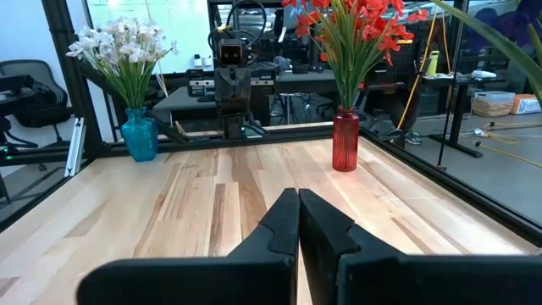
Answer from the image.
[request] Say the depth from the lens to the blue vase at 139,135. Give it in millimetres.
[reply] Maybe 649 millimetres.
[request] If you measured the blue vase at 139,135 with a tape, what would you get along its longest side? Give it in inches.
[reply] Around 5.0 inches, longest side.
